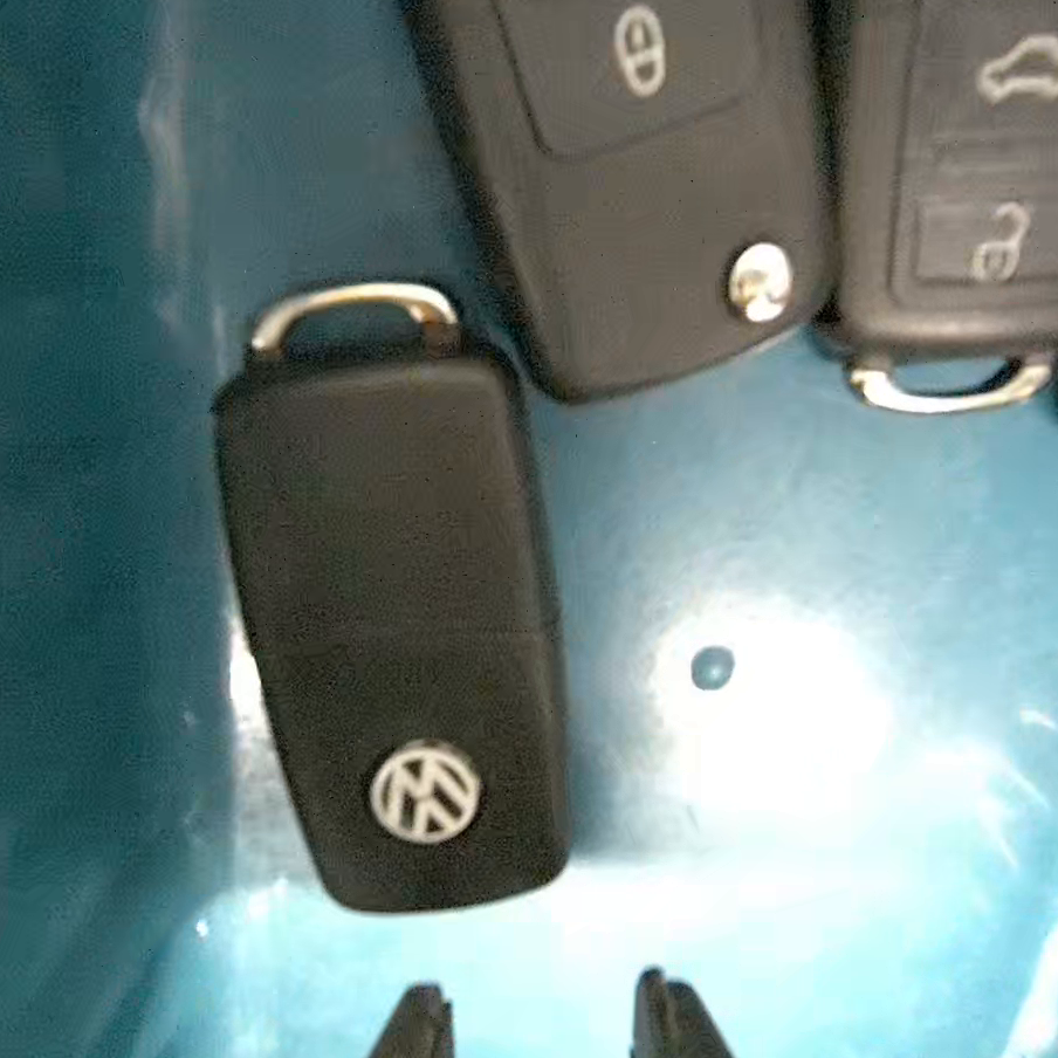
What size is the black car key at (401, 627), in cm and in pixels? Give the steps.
True size ≈ 6.5 cm
Edges: (343, 288), (450, 906)
Size in the image = √((450 - 343)² + (906 - 288)²) = 627 px
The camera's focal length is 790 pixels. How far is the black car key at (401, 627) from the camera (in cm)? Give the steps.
Depth = focal length × true size / size in the image = 790 × 6.5 / 627 = 8.2 cm
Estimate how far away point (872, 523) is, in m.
0.100
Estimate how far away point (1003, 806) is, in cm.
11.7
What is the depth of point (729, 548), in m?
0.097
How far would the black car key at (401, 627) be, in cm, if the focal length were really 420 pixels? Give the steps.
Depth = focal length × true size / size in the image = 420 × 6.5 / 627 = 4.4 cm
